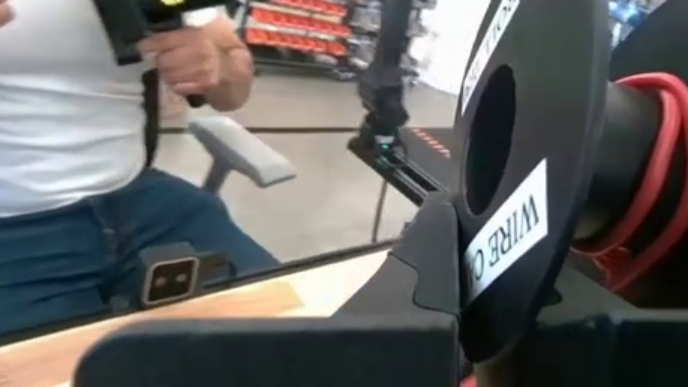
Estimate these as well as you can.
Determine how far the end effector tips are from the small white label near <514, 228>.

The small white label near <514, 228> lies roughly 4.2 cm from the fingertips.

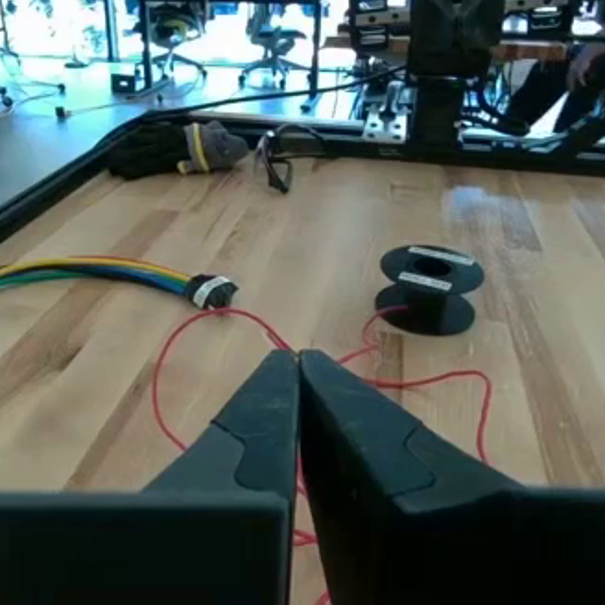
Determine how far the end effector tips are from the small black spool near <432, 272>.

The small black spool near <432, 272> lies roughly 30.6 cm from the fingertips.

